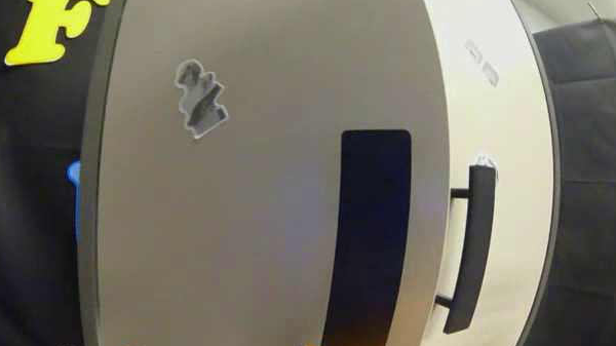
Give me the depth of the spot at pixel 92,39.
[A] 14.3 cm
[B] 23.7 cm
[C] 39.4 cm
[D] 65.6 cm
[D]
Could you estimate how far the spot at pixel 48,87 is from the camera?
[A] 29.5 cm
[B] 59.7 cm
[B]
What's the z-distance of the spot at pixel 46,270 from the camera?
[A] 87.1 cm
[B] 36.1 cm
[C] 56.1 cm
[C]
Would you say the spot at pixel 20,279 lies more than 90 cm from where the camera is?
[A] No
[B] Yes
[A]
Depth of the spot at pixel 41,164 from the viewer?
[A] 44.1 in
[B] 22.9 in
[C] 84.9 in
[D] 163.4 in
[B]
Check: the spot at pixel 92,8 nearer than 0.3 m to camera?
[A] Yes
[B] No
[B]
